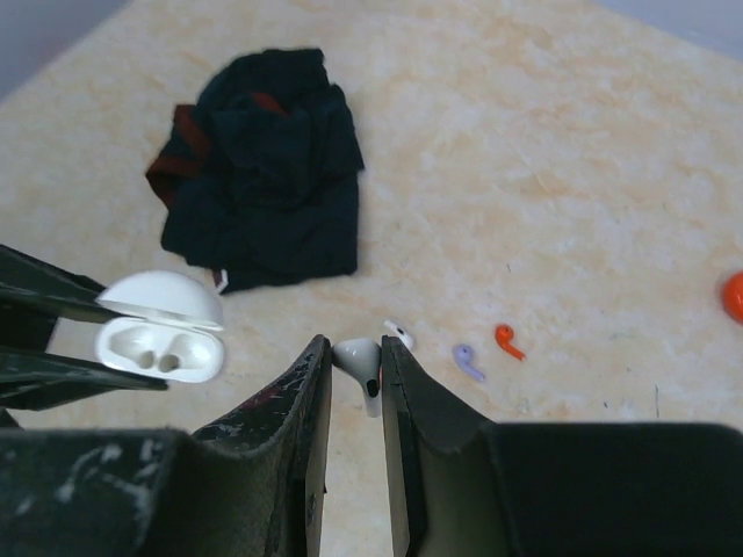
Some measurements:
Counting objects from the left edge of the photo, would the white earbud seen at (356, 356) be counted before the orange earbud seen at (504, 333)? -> Yes
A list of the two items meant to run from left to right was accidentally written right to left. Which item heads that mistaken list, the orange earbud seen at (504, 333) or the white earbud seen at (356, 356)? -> The orange earbud
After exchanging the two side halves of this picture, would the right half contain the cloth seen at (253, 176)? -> Yes
